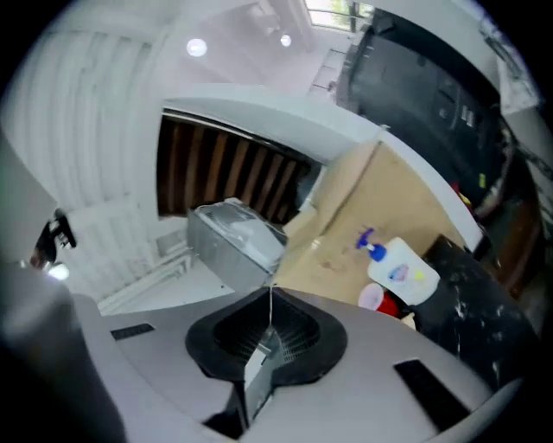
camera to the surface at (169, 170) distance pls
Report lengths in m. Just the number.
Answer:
1.2
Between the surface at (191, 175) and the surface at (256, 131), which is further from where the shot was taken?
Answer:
surface at (256, 131)
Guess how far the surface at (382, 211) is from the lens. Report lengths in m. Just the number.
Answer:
0.2
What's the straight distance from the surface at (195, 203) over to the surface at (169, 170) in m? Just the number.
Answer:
0.6
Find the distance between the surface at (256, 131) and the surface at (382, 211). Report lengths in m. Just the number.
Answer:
2.0
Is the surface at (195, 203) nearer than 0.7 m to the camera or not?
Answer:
nope
